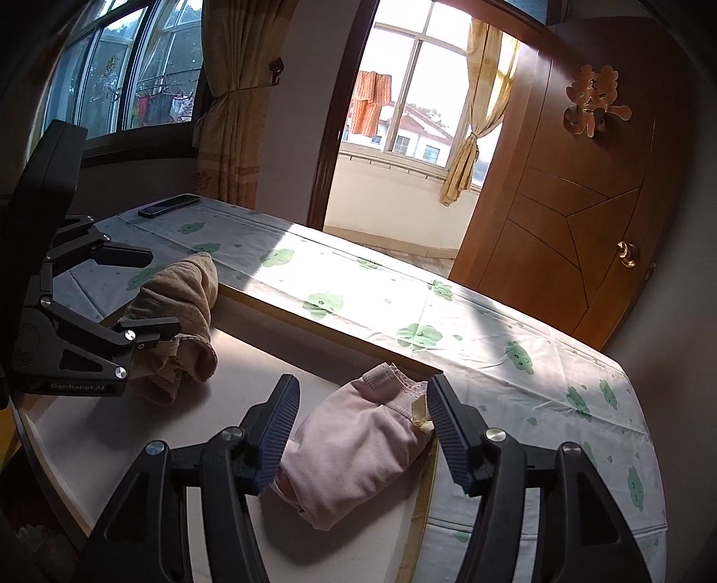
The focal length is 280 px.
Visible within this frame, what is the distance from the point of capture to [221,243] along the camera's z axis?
38.6 cm

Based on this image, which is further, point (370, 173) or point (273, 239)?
point (370, 173)

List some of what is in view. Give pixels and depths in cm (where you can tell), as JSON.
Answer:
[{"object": "rolled pink underwear", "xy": [359, 453], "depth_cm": 15.2}, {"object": "beige underwear", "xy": [179, 314], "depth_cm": 16.5}, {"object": "board", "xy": [135, 426]}, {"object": "wooden door", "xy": [583, 224], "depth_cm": 60.1}]

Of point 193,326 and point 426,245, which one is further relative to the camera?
point 426,245

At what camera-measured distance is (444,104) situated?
80.09 inches

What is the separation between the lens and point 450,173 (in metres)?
2.389

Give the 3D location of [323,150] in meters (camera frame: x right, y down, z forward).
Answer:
(-0.145, -0.585, 0.916)

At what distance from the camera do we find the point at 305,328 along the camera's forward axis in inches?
9.86

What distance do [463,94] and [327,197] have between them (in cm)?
216.6

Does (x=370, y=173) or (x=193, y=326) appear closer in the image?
(x=193, y=326)

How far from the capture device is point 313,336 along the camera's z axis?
0.250 meters

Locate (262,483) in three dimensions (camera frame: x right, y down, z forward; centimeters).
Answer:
(-2.8, 4.9, 6.2)

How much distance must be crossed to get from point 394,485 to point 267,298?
0.756ft

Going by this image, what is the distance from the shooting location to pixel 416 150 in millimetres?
2315

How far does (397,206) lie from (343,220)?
0.549 meters

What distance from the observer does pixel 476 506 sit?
0.153m

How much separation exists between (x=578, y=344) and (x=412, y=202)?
95.74 inches

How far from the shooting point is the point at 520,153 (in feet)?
2.899
